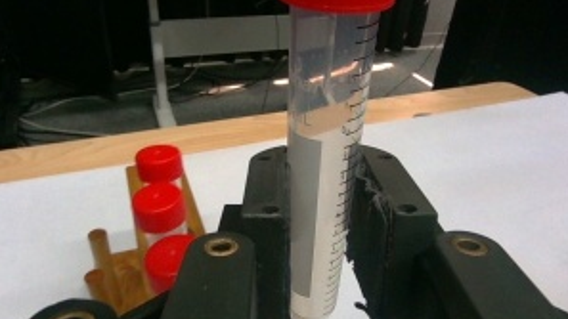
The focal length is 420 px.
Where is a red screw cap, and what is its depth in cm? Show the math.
Location: (157, 159)
Endpoints: (136, 164), (180, 164)
Apparent span = 180 - 136 = 44 px
Actual span: about 1.9 cm
Depth = focal length * actual span / apparent span = 420 * 1.9 / 44 = 18.1 cm
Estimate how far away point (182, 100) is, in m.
1.901
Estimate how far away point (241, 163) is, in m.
0.423
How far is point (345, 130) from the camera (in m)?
0.076
